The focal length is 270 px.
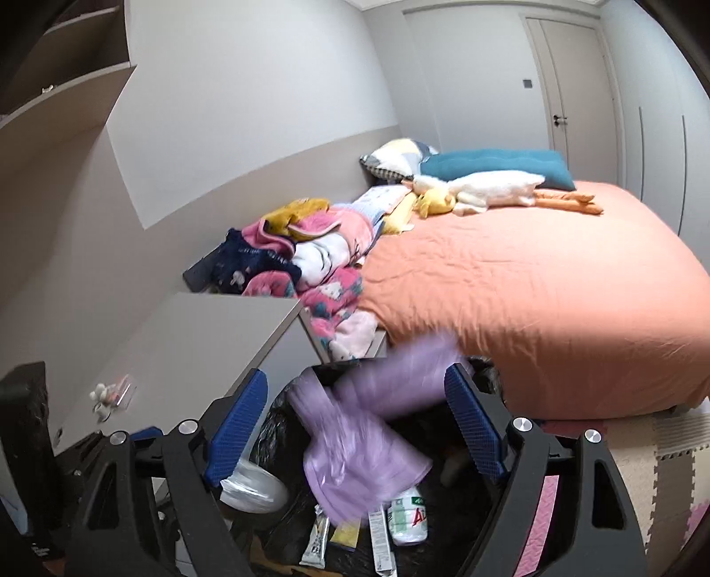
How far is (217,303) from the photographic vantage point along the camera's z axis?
0.546m

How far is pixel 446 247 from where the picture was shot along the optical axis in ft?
3.423

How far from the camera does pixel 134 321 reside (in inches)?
22.31

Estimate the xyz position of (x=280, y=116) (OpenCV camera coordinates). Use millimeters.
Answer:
(-340, -824, 994)

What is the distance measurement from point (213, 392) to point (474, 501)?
45.0cm

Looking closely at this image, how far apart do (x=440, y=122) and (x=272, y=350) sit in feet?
8.961

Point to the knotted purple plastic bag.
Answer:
(355, 444)

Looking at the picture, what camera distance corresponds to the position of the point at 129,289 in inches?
21.70

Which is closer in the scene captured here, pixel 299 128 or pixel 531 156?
pixel 299 128

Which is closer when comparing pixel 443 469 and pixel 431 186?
pixel 443 469

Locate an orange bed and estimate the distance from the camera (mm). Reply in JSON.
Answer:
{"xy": [532, 287], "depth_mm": 726}

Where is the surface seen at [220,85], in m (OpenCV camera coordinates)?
(-0.505, -0.802, 0.688)

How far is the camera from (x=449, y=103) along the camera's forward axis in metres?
2.041

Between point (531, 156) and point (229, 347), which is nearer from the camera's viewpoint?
point (229, 347)

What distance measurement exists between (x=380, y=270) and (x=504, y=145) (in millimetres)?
2207

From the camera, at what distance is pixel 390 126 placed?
2149 mm

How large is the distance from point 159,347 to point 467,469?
644 millimetres

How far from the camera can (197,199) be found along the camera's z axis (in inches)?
28.33

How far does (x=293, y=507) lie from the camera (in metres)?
0.355
